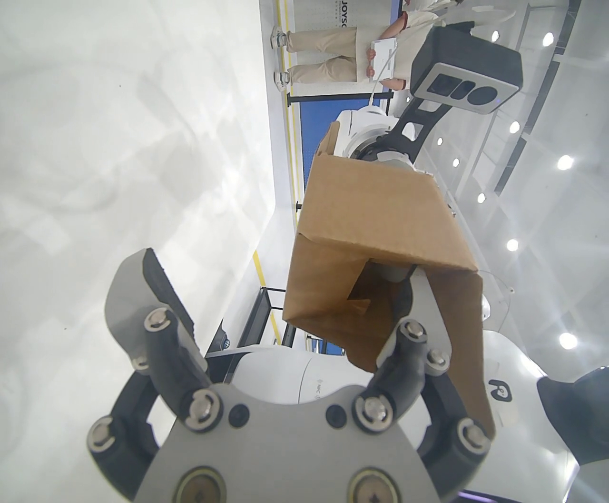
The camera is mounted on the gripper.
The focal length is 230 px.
Prompt: Are the camera and pixel x=121, y=162 less than 13 cm apart? Return a boolean.
Response: False

Prompt: Are the camera and pixel x=251, y=354 less than 30 cm apart? Return a boolean.
Response: False

Prompt: Are the camera and the carton at pixel x=380, y=214 less than 20 cm apart? Return a boolean.
Response: True

Prompt: Are the camera and pixel x=316, y=311 less than 8 cm apart? Return a boolean.
Response: False

Prompt: Are the camera and pixel x=59, y=89 less than 6.2 cm apart? Return a boolean.
Response: False

Prompt: Are the camera and pixel x=269, y=245 less than 200 cm apart? Return a boolean.
Response: False

